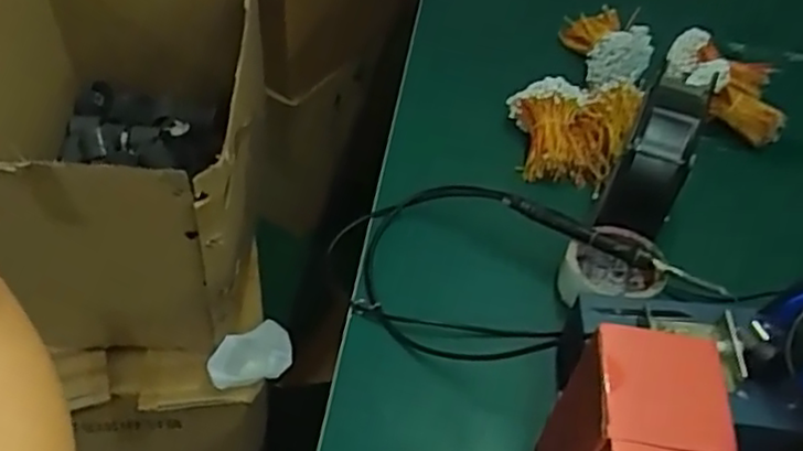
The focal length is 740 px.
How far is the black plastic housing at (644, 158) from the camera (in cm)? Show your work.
Edges: (691, 86), (626, 229)
Physical span ≈ 15.2 cm
Apparent span = √((691 - 626)² + (229 - 86)²) = 157 px
Depth = focal length · physical span / apparent span = 740 · 15.2 / 157 = 71.6 cm
